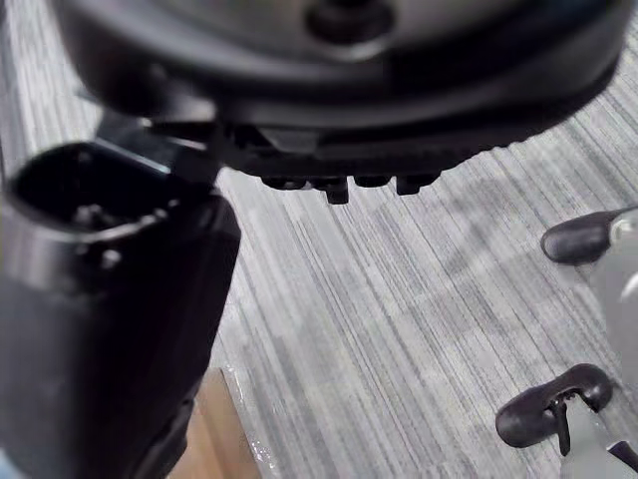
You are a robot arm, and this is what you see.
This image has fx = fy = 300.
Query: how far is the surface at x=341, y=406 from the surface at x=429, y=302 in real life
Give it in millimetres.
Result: 316 millimetres
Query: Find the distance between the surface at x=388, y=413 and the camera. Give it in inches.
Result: 25.2 inches
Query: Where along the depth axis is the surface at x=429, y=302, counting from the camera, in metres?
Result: 0.604 metres
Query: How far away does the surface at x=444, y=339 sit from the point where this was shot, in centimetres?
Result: 59.2 centimetres
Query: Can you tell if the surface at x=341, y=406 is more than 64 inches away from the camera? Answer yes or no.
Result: No
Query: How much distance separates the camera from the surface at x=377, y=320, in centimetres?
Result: 65.2 centimetres
